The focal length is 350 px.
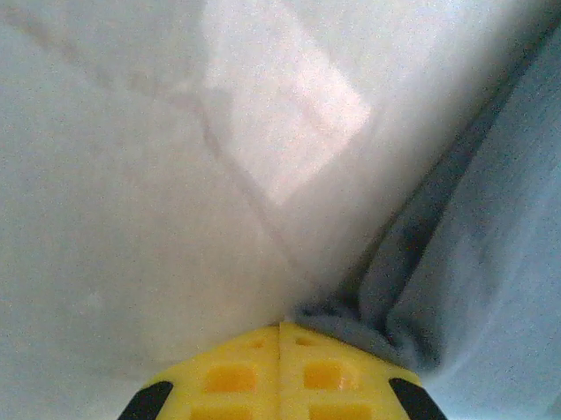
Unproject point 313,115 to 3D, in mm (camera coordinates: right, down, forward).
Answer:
(6, -17, 63)

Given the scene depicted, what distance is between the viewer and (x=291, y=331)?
0.084 m

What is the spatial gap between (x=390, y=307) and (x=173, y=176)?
2.46 inches

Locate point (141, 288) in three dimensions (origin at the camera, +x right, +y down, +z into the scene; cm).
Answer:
(-2.7, 1.5, 6.7)

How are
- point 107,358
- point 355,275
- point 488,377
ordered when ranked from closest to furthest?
point 107,358 → point 355,275 → point 488,377

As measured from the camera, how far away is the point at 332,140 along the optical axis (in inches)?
2.67

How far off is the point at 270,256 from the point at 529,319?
9.5cm

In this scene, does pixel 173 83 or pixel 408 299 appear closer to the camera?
pixel 173 83

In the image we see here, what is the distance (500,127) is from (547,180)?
0.051ft

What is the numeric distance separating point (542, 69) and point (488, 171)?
23mm

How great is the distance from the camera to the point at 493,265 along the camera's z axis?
0.267 ft

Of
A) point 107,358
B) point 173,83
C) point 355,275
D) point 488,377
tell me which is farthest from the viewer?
point 488,377

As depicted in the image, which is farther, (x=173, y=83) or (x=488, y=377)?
(x=488, y=377)

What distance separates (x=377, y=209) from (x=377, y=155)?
1.5 cm

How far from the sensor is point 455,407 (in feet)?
0.397

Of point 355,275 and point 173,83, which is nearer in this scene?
point 173,83

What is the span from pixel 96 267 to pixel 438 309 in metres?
0.074

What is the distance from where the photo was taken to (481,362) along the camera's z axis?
0.114m

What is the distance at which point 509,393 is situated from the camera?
133 millimetres

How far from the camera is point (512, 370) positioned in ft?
0.410

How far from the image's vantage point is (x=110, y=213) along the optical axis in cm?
5.7

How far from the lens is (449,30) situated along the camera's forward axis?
6.6 cm

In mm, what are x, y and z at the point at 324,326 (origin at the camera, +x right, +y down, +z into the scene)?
(11, 28, 84)
